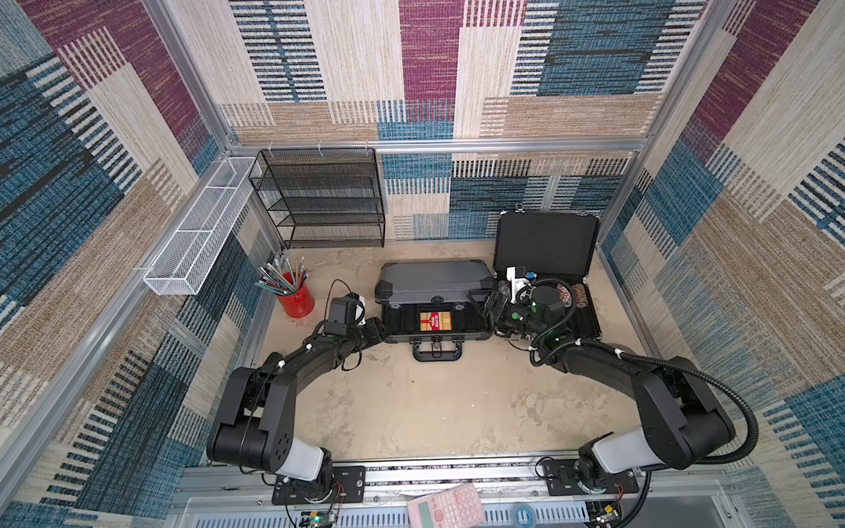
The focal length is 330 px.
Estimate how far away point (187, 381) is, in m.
0.793
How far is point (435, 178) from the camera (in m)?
1.073
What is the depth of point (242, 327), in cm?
102.9
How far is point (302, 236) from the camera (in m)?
1.247
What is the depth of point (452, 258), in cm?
120.0
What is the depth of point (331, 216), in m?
1.177
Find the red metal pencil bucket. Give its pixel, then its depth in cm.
(300, 303), 97.9 cm
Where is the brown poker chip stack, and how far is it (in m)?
(580, 300), 1.013 m
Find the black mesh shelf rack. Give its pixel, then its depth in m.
(316, 198), 1.121 m
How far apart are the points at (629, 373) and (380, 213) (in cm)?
86.6
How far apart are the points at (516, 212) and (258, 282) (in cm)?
76.5
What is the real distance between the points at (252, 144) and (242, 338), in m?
0.578
